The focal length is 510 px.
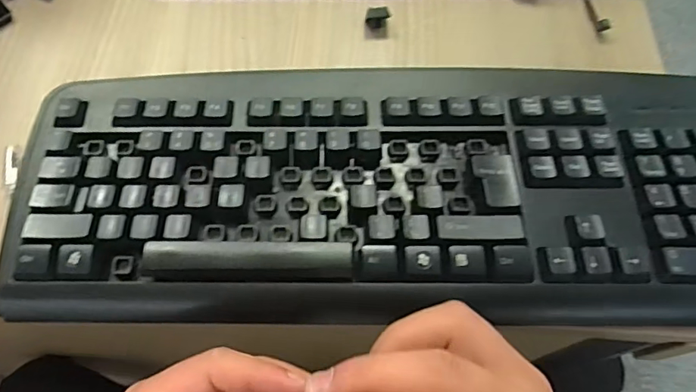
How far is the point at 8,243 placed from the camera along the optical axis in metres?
0.279

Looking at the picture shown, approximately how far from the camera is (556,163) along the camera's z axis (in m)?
0.309

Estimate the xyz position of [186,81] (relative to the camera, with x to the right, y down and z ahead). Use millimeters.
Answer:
(-109, -77, 337)

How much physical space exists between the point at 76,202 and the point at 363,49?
0.723ft

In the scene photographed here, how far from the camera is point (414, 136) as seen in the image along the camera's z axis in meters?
0.321

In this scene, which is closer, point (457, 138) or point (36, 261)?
point (36, 261)

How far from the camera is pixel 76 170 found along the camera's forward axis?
0.961 ft

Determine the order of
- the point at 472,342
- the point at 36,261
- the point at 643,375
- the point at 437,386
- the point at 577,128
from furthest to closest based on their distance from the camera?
1. the point at 643,375
2. the point at 577,128
3. the point at 36,261
4. the point at 472,342
5. the point at 437,386

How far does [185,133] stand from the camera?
1.011ft

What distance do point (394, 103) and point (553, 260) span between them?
0.426 ft

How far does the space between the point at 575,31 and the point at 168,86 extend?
0.969 ft

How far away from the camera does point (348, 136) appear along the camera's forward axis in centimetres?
31.1

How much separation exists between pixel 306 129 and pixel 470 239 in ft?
0.384

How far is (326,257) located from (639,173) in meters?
0.189

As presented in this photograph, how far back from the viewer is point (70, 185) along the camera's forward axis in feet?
0.948

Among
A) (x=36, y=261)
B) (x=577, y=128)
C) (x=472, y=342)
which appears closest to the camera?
(x=472, y=342)

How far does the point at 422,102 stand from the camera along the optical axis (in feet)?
1.067

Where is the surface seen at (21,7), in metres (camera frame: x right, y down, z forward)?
(-0.254, -0.146, 0.379)

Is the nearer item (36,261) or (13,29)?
(36,261)

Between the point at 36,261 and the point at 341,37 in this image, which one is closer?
the point at 36,261

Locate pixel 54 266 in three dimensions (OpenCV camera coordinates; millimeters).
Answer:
(-161, 39, 268)

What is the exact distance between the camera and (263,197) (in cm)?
30.0

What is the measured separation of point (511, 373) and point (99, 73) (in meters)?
0.327
